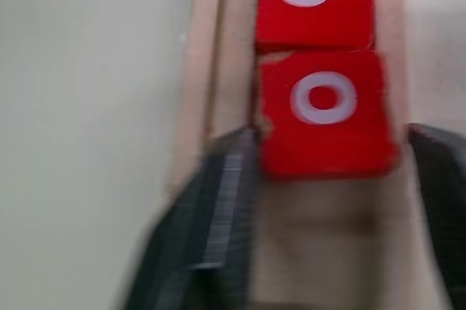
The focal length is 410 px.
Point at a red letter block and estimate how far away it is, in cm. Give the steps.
Position in the image: (317, 5)
Opposite edges: (260, 1), (372, 1)
Size in the image = 372 − 260 = 112 px
Physical size ≈ 3.0 cm
Depth = focal length × physical size / size in the image = 410 × 3.0 / 112 = 11.0 cm
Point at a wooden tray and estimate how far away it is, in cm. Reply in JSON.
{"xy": [333, 238], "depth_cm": 9.5}
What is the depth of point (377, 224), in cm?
9.6
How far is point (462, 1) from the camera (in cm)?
12.1
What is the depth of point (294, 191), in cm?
9.9
